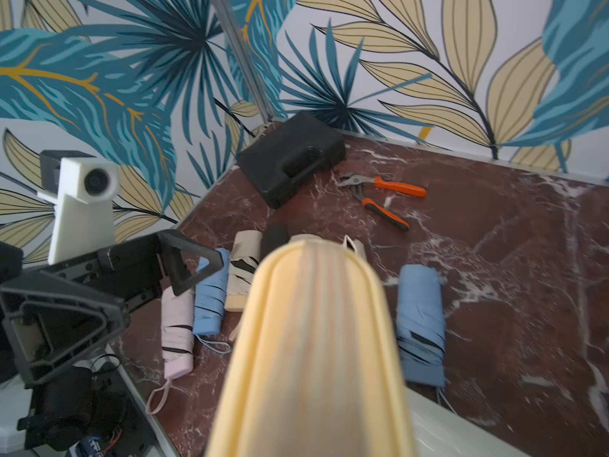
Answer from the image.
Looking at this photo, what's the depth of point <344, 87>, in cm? 64.0 cm
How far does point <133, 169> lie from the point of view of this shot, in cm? 63.1 cm
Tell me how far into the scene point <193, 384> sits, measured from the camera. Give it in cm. 45.6 cm
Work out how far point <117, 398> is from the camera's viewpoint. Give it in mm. 445 mm
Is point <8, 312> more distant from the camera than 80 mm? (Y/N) Y
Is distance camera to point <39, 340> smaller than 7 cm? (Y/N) N
